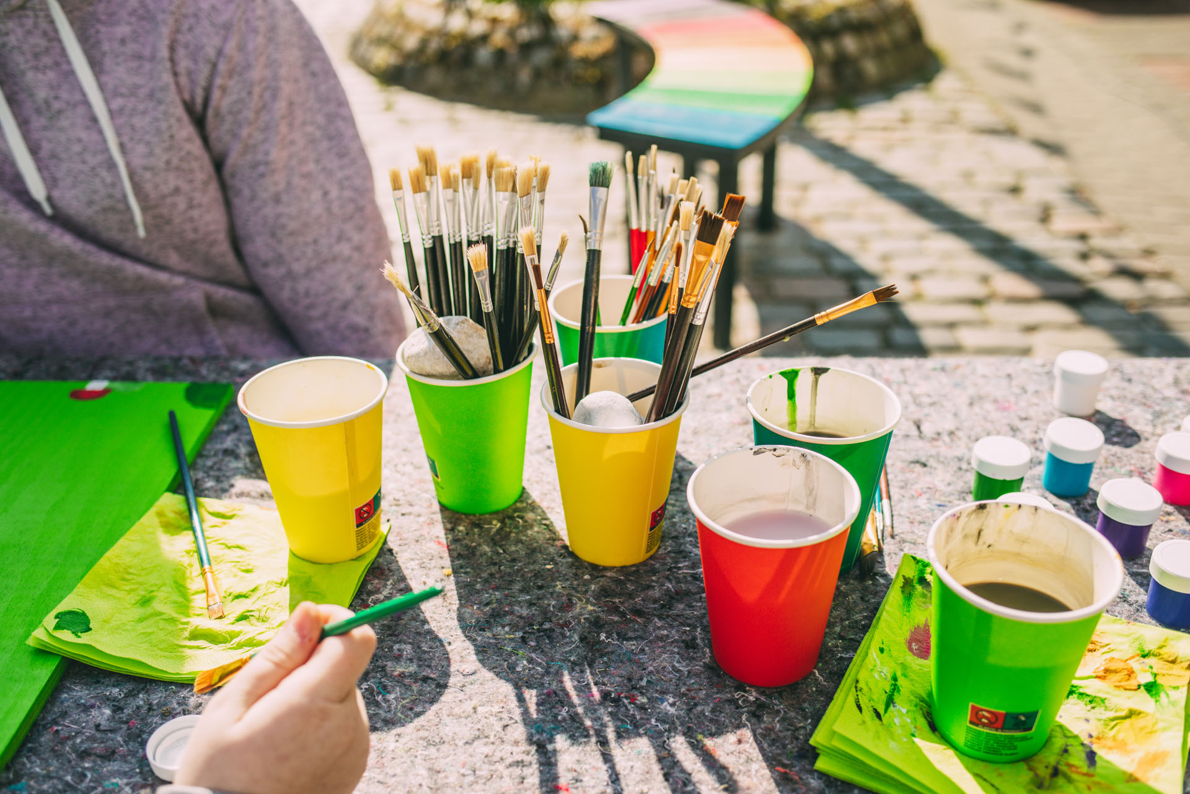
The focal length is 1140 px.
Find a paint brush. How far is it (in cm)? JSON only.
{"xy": [786, 332], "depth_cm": 59.1}
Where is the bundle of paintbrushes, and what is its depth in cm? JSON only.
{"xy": [473, 261], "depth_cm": 58.0}
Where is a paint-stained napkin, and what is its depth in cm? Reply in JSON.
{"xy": [171, 592], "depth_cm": 62.0}
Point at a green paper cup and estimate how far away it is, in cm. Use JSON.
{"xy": [1002, 637], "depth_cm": 48.8}
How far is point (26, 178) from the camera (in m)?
0.832
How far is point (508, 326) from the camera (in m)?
0.643
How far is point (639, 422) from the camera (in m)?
0.596
